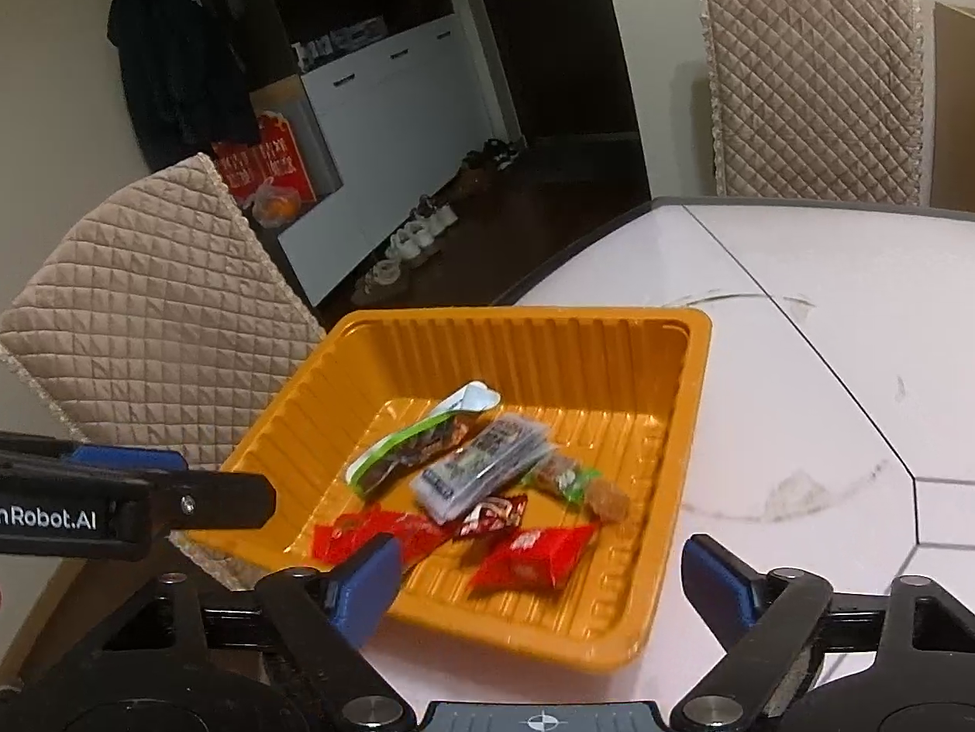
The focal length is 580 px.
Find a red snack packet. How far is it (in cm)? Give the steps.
Position in the image: (541, 559)
Endpoints: (531, 530), (536, 588)
Span in the image = √((536 − 531)² + (588 − 530)²) = 58 px
True span ≈ 2.9 cm
Depth = focal length × true span ÷ span in the image = 580 × 2.9 ÷ 58 = 29.0 cm
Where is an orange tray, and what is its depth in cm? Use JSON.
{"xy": [614, 381], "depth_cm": 36.3}
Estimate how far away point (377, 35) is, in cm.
218.7
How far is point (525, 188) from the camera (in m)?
2.639
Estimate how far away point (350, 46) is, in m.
2.083
